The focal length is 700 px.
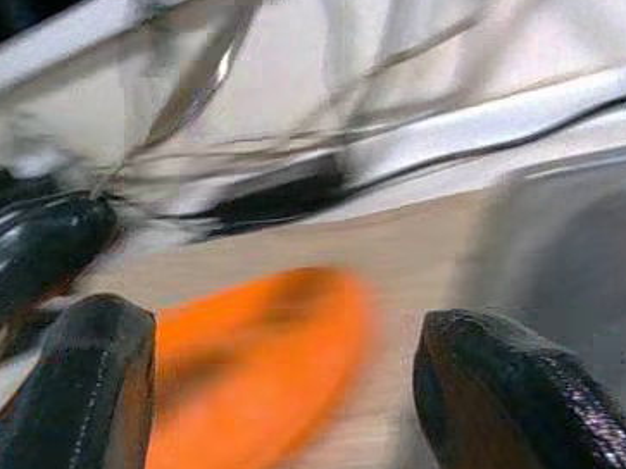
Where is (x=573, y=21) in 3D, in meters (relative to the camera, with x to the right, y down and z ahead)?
(0.189, -0.156, 0.538)

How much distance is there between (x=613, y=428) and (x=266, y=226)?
0.547 metres

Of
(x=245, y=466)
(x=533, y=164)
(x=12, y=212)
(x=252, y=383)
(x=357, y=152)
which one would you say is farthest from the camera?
(x=357, y=152)

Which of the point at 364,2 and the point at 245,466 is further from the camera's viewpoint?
the point at 364,2

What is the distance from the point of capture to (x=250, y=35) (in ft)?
2.042

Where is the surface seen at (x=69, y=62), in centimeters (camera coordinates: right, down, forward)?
(-26.3, -18.5, 72.8)

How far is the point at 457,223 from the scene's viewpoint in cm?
46.4

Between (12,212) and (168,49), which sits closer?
(12,212)

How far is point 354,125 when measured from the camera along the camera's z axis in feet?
2.019

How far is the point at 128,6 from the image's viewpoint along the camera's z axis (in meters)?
0.641

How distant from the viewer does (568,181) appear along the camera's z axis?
46.6 cm

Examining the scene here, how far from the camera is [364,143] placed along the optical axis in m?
0.627

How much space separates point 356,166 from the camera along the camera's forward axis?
0.624 metres

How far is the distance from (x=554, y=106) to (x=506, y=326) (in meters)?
0.505

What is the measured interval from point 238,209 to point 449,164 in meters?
0.192

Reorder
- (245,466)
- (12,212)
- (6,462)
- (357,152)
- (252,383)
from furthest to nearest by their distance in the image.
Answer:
1. (357,152)
2. (252,383)
3. (245,466)
4. (12,212)
5. (6,462)

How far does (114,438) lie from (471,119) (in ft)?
1.814

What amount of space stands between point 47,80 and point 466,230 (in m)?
0.523

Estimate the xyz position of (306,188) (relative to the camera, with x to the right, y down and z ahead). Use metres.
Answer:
(-0.008, -0.040, 0.609)

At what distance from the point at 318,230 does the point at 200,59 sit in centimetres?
23.1

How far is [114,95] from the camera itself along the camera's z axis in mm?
722

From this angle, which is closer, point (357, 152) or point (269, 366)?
point (269, 366)

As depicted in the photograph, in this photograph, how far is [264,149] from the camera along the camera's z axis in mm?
663
